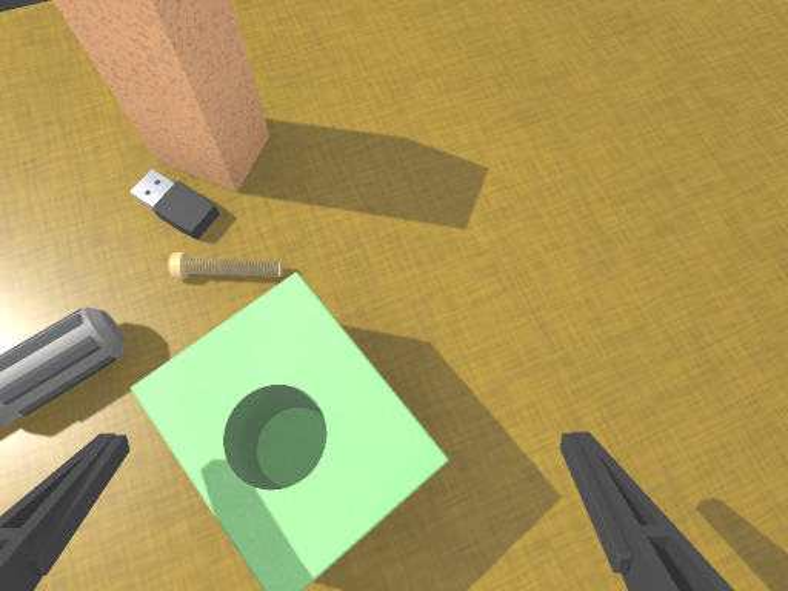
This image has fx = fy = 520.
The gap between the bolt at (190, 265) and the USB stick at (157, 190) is 0.7 cm.
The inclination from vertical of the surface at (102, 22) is 0°.
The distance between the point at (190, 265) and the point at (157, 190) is 3.4 cm.
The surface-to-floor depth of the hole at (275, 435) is 4.2 cm.
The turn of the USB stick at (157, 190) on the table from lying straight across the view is 32°.
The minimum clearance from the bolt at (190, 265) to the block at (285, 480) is 1.8 cm.
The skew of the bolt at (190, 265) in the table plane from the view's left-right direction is 1°.
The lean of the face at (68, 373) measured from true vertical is 22°.
